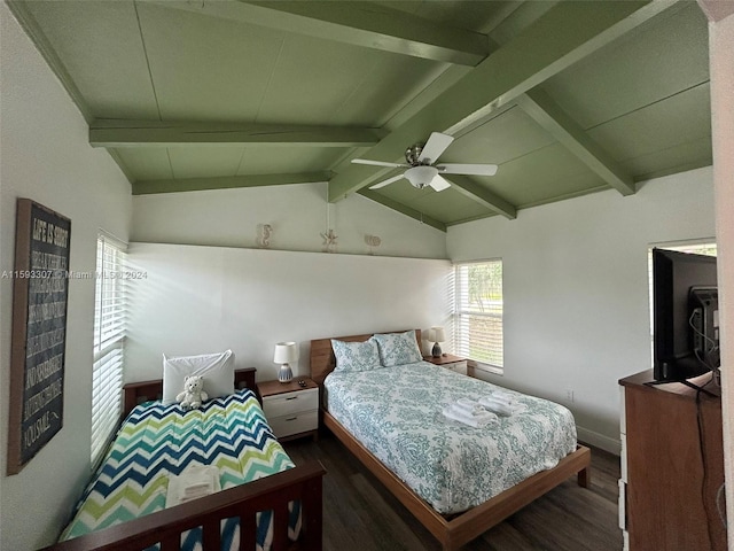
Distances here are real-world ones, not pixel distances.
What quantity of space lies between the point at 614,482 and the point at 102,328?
411 centimetres

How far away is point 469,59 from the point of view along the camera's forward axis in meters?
1.82

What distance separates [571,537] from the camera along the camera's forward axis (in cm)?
199

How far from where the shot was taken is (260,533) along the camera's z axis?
1435 mm

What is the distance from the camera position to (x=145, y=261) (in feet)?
9.75

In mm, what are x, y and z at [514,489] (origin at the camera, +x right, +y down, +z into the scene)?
(940, 1364, 2020)

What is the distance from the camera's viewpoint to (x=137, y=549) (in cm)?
114

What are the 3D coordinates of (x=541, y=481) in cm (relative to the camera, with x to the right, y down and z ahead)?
(118, 139, 214)

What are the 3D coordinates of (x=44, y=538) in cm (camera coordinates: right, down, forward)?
(-131, 107, 129)

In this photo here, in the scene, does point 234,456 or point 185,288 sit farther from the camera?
point 185,288

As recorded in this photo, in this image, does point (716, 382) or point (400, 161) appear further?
point (400, 161)

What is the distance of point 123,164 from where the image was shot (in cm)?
255

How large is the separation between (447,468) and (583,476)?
1437 mm

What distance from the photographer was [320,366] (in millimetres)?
3631

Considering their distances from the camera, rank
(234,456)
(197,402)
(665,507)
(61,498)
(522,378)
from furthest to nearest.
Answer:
(522,378)
(197,402)
(234,456)
(61,498)
(665,507)

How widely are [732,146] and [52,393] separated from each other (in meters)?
2.19

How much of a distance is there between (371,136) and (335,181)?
1.13m

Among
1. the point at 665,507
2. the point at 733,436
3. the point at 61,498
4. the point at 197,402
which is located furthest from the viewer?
the point at 197,402

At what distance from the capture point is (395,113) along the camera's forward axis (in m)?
2.49

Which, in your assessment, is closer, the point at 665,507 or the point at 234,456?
the point at 665,507

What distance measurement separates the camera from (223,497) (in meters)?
1.34

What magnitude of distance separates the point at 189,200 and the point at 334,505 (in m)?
3.08

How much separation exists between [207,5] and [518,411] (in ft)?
9.63
